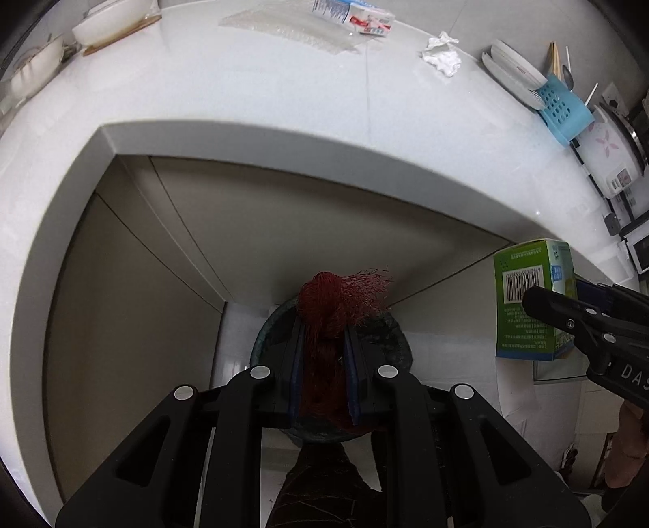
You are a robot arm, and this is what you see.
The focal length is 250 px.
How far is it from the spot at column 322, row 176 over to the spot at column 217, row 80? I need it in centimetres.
~11.6 centimetres

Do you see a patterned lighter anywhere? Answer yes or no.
No.

